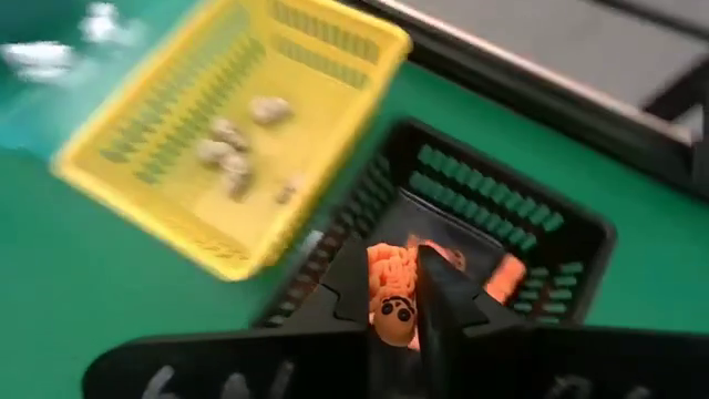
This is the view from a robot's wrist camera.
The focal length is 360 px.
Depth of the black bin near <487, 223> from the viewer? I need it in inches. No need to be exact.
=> 8 inches
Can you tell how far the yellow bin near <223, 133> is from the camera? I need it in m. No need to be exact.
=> 0.23 metres
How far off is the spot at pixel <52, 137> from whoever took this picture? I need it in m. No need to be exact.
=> 0.24 metres
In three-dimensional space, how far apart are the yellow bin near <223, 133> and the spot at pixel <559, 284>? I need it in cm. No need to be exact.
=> 21 centimetres
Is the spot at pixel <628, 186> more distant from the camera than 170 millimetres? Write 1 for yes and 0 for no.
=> 1
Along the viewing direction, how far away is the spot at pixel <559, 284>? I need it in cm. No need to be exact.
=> 17 centimetres
